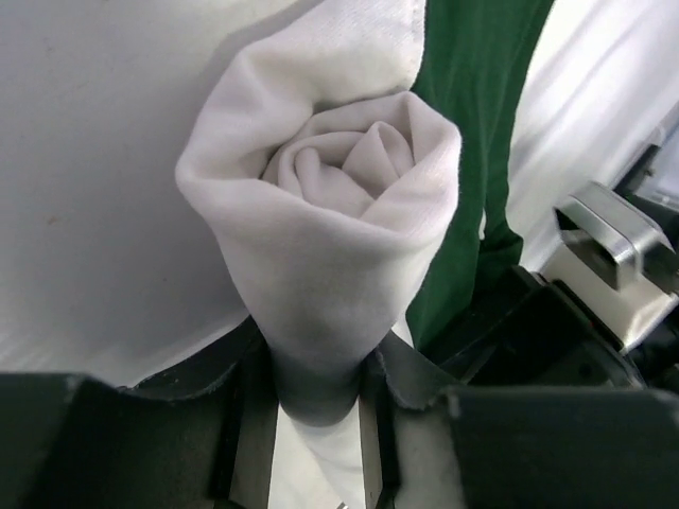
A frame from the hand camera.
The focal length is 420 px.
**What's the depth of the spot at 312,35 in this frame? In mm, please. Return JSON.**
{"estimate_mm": 103}

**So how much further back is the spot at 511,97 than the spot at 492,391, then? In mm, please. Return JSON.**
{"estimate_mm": 170}

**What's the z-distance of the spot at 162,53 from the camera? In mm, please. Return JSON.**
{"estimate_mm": 86}

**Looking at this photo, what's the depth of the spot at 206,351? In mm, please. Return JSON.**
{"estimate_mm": 94}

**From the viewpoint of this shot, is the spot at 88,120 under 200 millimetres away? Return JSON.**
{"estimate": true}

